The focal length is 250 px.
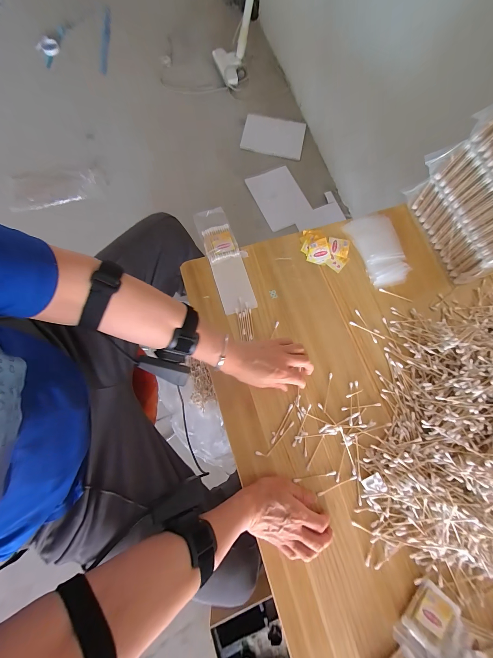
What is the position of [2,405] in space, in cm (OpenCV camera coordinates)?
(-20.1, 6.3, 20.7)

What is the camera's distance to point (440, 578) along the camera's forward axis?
0.382 m

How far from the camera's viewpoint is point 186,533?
294mm

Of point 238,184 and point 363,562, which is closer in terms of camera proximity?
point 363,562

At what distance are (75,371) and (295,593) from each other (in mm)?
469

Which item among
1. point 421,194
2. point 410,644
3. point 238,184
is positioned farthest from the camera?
point 238,184

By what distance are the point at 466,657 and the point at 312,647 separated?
0.213m

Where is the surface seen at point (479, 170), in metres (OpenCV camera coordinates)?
(0.374, -0.253, 0.403)

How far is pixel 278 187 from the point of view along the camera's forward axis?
3.990 ft

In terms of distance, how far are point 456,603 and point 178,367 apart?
0.549m

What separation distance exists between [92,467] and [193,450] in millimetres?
324

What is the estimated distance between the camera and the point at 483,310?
1.600 feet

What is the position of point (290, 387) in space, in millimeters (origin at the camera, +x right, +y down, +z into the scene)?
(76, 103, 442)

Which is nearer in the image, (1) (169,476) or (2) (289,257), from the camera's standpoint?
(1) (169,476)

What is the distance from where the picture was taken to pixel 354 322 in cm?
48.2

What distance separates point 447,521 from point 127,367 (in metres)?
0.568

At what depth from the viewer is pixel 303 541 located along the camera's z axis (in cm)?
36.0

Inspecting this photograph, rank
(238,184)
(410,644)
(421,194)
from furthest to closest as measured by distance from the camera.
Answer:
(238,184) > (421,194) > (410,644)

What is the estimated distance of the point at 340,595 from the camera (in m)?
0.384

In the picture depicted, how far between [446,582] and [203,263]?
0.662 m

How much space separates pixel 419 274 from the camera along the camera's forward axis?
21.88 inches

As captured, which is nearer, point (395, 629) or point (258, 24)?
point (395, 629)

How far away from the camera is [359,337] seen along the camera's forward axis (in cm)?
47.7
